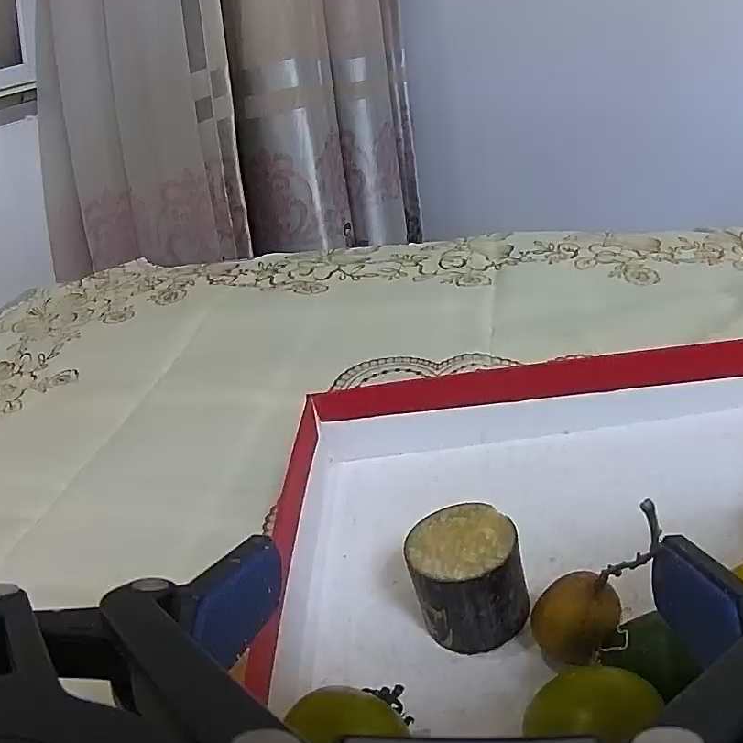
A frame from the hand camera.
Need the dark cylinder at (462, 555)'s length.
approx. 4.6 centimetres
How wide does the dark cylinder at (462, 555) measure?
approx. 3.2 centimetres
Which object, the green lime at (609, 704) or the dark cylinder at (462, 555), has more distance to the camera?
the dark cylinder
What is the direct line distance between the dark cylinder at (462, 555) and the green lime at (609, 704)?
approx. 6.3 centimetres
